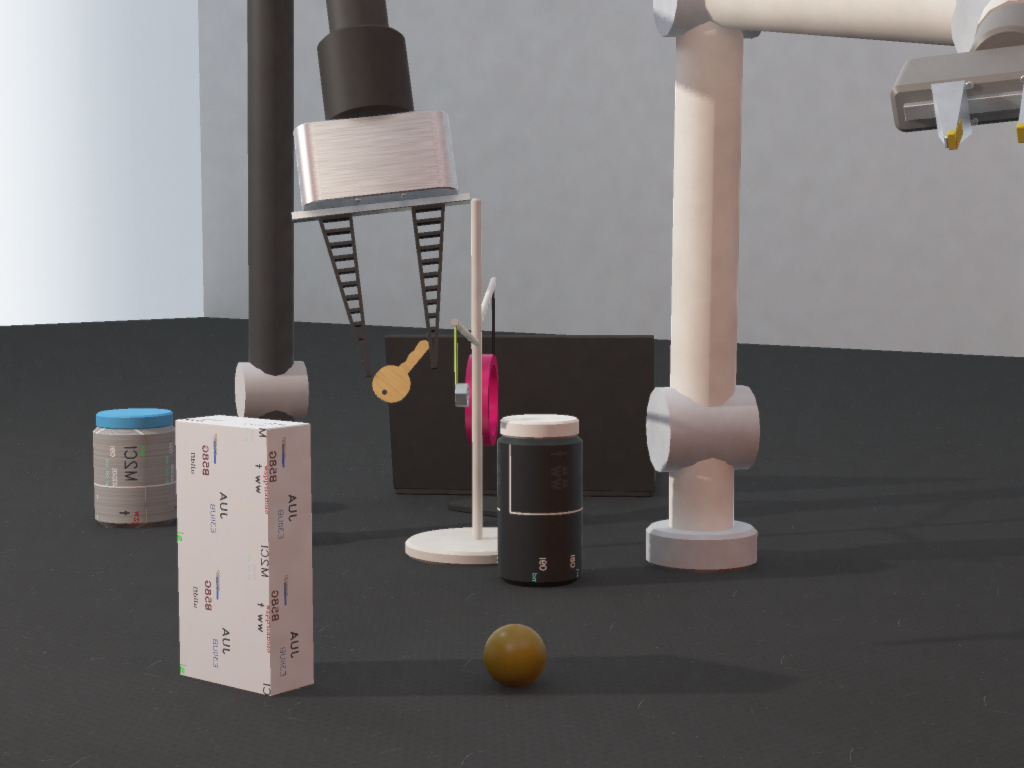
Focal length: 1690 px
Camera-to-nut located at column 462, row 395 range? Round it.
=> Estimated at 1.5m.
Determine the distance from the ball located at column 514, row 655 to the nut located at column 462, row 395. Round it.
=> Close to 0.4m.
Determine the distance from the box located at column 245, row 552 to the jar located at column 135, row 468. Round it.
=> I'd say 0.7m.
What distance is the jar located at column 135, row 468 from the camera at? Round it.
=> It's roughly 1.8m from the lens.
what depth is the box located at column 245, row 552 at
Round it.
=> Maybe 1.1m.
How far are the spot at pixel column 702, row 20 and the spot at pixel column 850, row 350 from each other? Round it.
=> It's about 3.2m.
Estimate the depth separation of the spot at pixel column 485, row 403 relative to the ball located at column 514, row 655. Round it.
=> My estimate is 0.6m.
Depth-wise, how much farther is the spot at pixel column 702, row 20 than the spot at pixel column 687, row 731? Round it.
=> The spot at pixel column 702, row 20 sits 0.5m further back.
